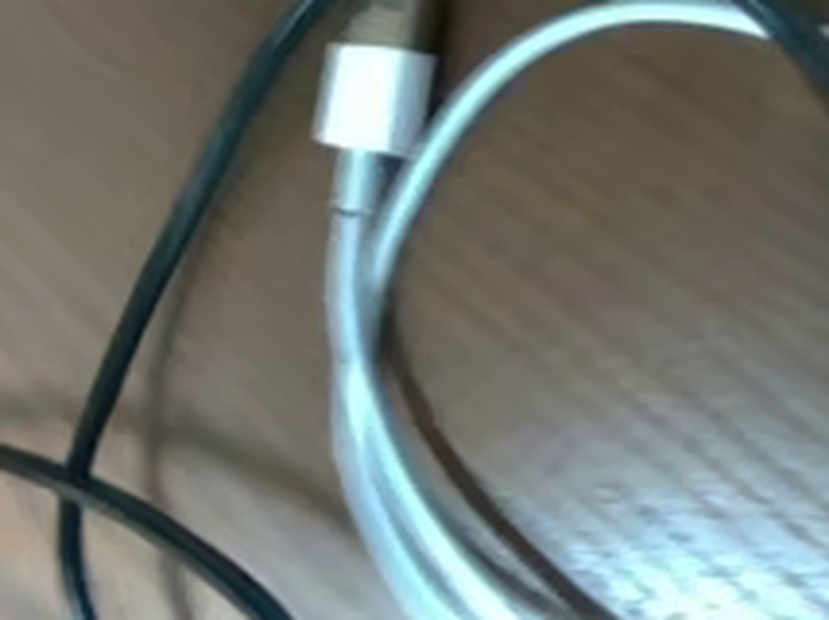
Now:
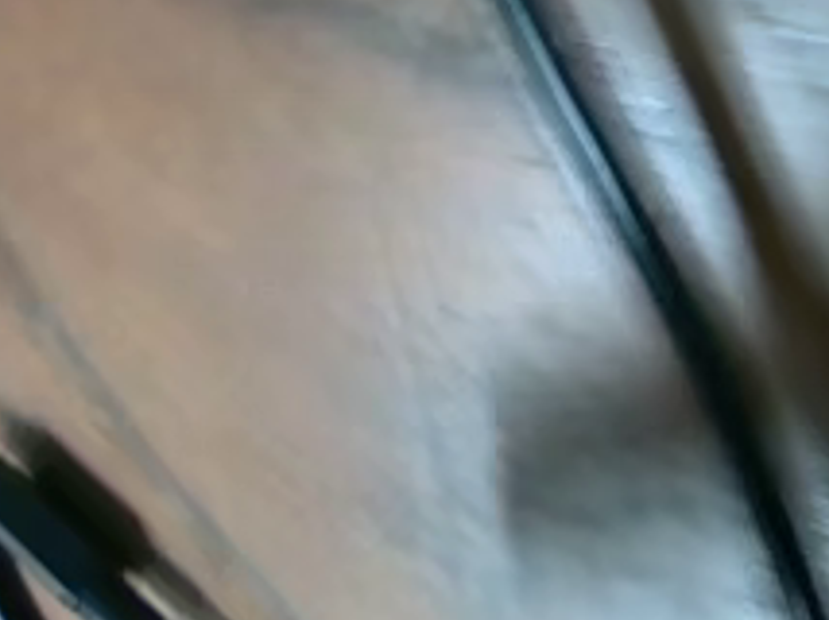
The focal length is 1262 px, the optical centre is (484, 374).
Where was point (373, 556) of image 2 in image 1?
out of view
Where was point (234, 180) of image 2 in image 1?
out of view
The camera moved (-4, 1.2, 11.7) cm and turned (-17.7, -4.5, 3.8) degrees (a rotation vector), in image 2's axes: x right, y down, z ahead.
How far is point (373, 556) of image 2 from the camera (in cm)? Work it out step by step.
Same point in image 1: out of view, so can't triangulate
Depth by eye ≈ 12.5 cm
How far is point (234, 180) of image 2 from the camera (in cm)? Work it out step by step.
Same point in image 1: out of view, so can't triangulate
Depth by eye ≈ 11.7 cm
